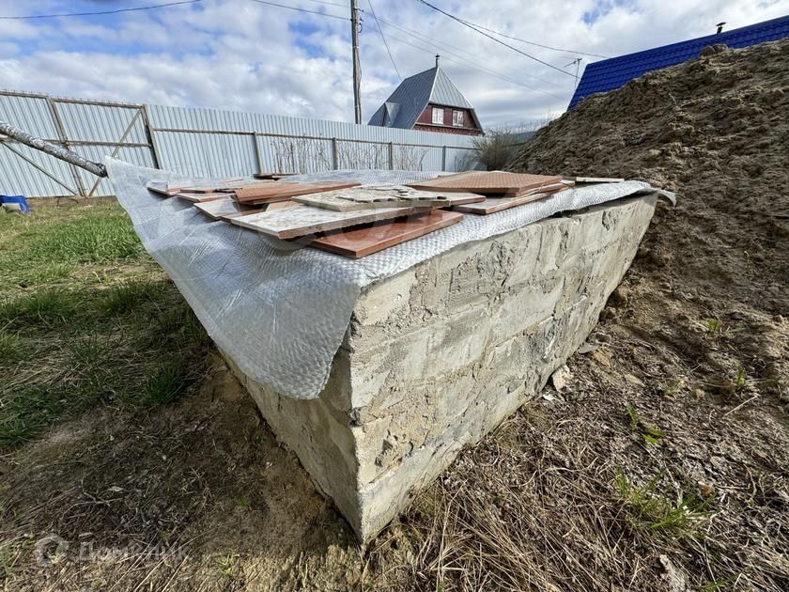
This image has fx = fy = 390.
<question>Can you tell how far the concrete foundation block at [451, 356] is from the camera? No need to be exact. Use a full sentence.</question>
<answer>Relative to the camera, the concrete foundation block at [451, 356] sits at a depth of 69 in.</answer>
